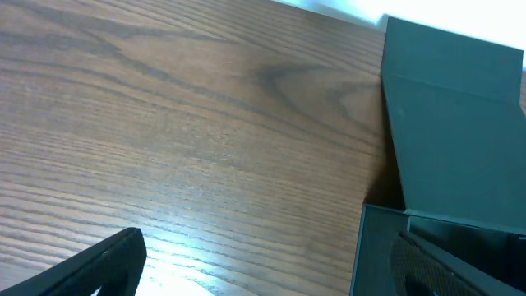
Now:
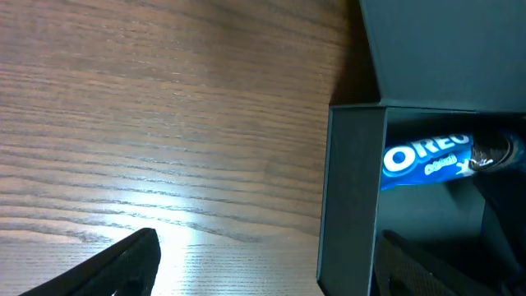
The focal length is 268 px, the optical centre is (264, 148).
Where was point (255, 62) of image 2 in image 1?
[307, 163]
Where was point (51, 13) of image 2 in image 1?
[177, 120]
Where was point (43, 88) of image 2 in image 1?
[160, 167]
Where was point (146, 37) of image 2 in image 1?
[234, 139]
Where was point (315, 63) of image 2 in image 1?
[352, 167]
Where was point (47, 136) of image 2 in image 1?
[154, 200]
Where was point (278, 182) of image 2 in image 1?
[316, 257]
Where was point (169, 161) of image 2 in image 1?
[235, 230]
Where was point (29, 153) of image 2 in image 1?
[139, 211]
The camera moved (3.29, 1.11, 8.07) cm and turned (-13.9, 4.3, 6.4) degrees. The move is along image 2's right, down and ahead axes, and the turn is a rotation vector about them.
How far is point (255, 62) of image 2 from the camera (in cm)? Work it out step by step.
In image 1: (307, 163)
Lens distortion: small
With the camera's turn undone = (307, 163) rotated by (13.9, -4.3, -6.4) degrees = (285, 94)
Parallax in y = 94 - 62 = 32 px
Pixels from centre = 94 - 148 = -54 px
Depth = (focal length × move down - pixels from centre × move ahead) / parallax = (268 × 1.11 - (-54) × 8.07) / 32 = (297.48 - (-435.78)) / 32 = 733.26 / 32 = 22.9 cm
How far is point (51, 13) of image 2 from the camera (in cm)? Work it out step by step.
In image 1: (177, 120)
Lens distortion: small
With the camera's turn undone = (177, 120) rotated by (13.9, -4.3, -6.4) degrees = (142, 62)
Parallax in x = 142 - 51 = 91 px
Pixels from centre = 142 - 264 = -122 px
Depth = (focal length × move right - pixels from centre × move ahead) / parallax = (268 × 3.29 - (-122) × 8.07) / 91 = (881.72 - (-984.54)) / 91 = 1866.26 / 91 = 20.5 cm
